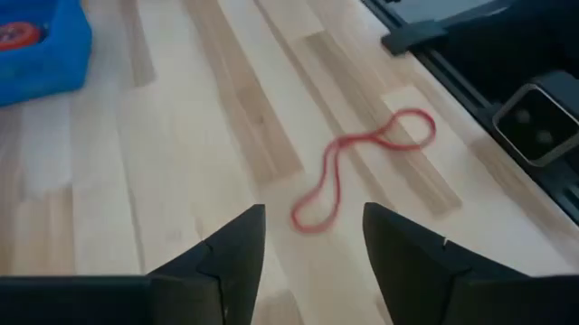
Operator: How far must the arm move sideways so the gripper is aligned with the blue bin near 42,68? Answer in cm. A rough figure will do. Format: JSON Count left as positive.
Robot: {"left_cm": 23}
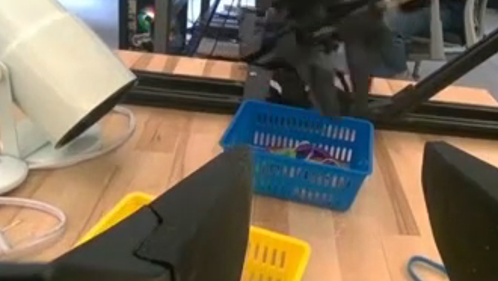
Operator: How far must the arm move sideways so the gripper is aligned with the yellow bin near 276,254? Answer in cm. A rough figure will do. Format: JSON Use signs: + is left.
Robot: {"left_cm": 3}
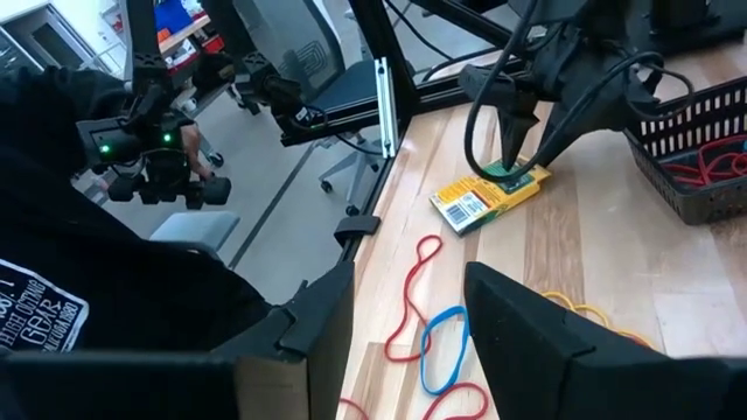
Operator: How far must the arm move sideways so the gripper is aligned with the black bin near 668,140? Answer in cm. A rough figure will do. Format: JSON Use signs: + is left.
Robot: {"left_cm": -26}
